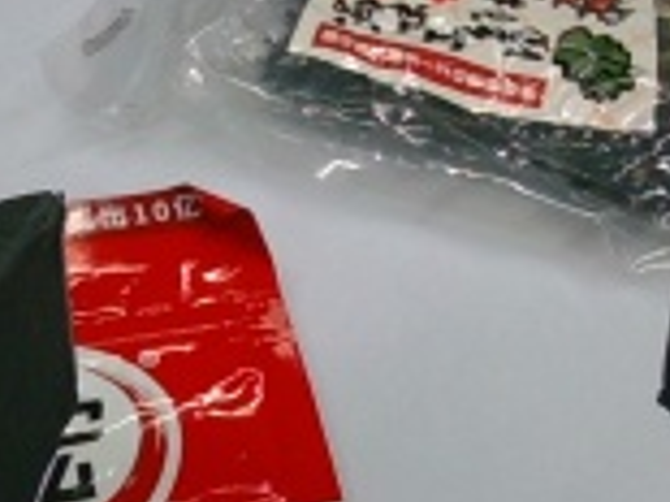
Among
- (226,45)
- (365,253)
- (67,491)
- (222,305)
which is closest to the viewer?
(67,491)

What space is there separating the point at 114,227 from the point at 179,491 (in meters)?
0.080

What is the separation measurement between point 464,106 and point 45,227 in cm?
22.8

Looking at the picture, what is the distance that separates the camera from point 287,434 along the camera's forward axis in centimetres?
23.1

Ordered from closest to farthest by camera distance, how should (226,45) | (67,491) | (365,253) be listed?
(67,491)
(365,253)
(226,45)

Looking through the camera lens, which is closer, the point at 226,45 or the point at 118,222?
the point at 118,222

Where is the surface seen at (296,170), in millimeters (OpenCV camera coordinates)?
(-13, -25, 301)

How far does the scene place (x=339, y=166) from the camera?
30.7 cm

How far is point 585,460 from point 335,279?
0.285ft

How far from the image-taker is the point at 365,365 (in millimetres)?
258

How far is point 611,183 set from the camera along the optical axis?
11.48 inches

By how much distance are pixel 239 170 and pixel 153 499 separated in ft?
0.402

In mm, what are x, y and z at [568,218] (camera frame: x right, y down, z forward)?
(75, -10, 306)

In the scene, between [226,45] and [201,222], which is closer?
[201,222]

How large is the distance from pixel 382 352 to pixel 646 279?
0.091m

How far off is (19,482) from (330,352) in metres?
0.172

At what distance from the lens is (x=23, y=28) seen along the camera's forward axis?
0.342 m

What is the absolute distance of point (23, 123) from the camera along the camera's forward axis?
1.009 ft

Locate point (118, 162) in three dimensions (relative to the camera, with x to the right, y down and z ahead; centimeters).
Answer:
(-6.9, -2.8, 30.0)

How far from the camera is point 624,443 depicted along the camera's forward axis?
250mm

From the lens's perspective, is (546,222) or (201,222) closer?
(201,222)

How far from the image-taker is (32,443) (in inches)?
3.62

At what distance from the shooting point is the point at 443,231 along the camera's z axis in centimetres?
29.6
